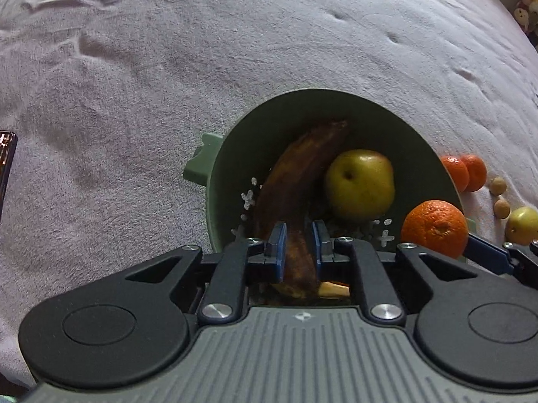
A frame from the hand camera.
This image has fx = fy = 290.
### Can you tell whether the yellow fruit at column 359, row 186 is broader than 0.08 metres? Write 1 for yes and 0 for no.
0

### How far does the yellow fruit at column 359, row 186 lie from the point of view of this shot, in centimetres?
21.4 centimetres

